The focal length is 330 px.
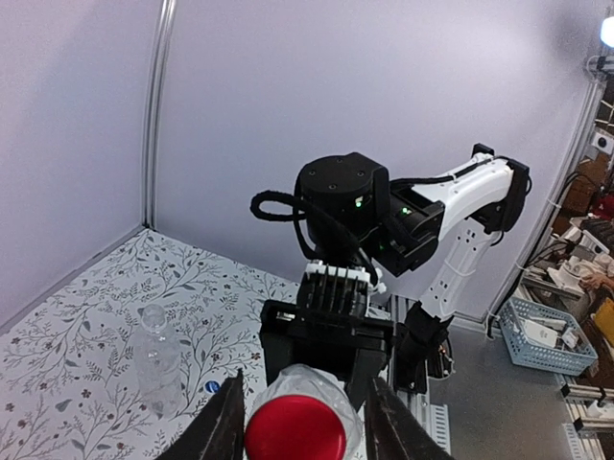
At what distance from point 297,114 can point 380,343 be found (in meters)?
0.60

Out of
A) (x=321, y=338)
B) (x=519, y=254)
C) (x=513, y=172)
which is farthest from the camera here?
(x=519, y=254)

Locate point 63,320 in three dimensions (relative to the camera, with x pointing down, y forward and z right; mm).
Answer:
(185, 503, -468)

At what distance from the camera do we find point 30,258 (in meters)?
0.50

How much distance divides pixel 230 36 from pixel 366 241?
63.9 cm

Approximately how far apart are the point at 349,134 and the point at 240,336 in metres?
0.48

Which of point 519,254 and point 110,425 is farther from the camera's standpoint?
point 519,254

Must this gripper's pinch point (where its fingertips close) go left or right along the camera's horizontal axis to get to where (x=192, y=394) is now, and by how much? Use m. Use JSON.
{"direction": "left", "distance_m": 0.182}

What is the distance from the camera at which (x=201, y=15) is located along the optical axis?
0.66 m

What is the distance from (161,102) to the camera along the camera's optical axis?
30.25 inches

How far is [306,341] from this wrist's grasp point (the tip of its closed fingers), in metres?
0.12

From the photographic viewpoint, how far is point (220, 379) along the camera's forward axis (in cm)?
50.9

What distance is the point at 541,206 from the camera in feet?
2.10

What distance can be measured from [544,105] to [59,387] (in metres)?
1.08

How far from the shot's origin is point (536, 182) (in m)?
0.62

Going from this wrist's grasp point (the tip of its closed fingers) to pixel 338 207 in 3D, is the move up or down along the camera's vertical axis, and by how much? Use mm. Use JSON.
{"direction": "up", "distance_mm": 65}

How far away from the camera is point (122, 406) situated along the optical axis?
0.40 meters

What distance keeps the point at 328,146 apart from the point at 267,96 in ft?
0.60

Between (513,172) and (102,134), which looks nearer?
(513,172)

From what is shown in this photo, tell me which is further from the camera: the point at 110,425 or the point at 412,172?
the point at 412,172

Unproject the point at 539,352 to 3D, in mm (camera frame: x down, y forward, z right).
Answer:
(314, 627, 587)

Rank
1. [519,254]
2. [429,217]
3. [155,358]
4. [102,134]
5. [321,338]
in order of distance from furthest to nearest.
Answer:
[519,254] → [102,134] → [155,358] → [429,217] → [321,338]

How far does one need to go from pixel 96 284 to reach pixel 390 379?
0.65 metres

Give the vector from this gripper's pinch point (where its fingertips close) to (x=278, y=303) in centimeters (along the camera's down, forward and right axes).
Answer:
(0.4, 13.9, -1.9)

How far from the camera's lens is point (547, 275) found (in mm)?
1133

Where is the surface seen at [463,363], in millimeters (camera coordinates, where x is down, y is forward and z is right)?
(317, 645, 367)

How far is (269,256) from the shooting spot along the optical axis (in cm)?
86.9
